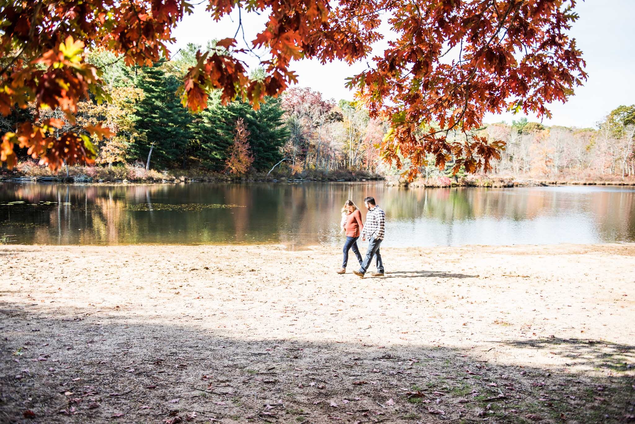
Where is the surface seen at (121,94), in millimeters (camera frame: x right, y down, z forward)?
(-21427, -12894, 44219)

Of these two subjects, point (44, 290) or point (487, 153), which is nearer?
point (487, 153)

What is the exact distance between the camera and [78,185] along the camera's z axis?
137 feet

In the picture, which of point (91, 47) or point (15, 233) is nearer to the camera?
point (91, 47)

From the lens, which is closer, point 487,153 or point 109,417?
point 109,417

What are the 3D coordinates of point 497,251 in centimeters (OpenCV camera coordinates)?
(683, 149, 1530)

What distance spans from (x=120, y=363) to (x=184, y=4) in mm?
3340

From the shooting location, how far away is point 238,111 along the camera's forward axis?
5781 centimetres

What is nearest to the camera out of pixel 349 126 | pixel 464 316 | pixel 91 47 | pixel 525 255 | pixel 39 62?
pixel 39 62

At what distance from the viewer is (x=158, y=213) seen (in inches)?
916

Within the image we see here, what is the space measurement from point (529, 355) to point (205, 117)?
56420mm

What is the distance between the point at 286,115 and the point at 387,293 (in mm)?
67817

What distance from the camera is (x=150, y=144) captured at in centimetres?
5162

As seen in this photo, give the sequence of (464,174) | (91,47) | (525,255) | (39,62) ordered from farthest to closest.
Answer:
(464,174) > (525,255) > (91,47) > (39,62)

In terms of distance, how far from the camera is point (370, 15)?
6.75m

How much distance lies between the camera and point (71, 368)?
3.81 metres

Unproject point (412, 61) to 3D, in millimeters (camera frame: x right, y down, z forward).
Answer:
(1196, -1899, 5102)

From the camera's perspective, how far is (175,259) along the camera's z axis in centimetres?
1150

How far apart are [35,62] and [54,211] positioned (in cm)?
2366

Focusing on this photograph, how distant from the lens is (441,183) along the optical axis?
5769cm

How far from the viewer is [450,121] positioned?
16.8 ft

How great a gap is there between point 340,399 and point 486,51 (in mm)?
3783

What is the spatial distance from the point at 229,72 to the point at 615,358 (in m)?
4.89
